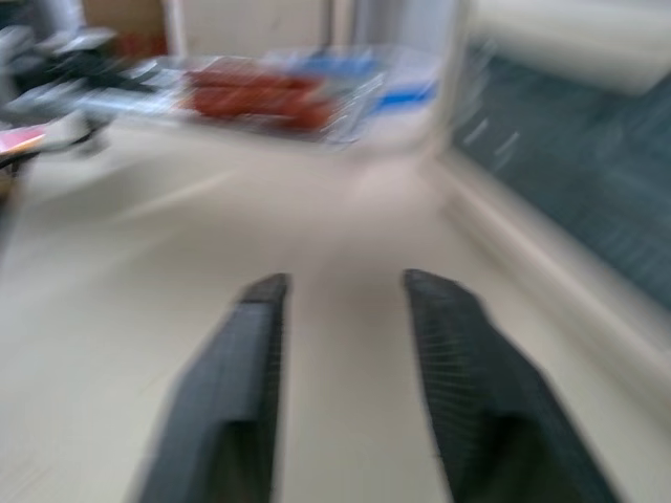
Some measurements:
Question: Are the camera and point 651,399 separated by more than 0.35 m?
Answer: No.

Question: So how far away from us is point 456,217 in this picture? Answer in metres. Answer in a sentence.
Answer: It's 0.339 m away.

Question: So is point 619,354 further from the camera than 0.1 m, would you say?
Answer: Yes.

Question: In terms of distance from the camera, does point 435,301 exceed point 547,274?
Answer: No.

Question: Let me know the depth of point 453,320. Answer in metres. Tell me briefly.
Answer: About 0.073 m from the camera.

Question: How far is point 456,217 to point 435,301? Answer in metres. Tell me briefly.
Answer: Approximately 0.276 m.

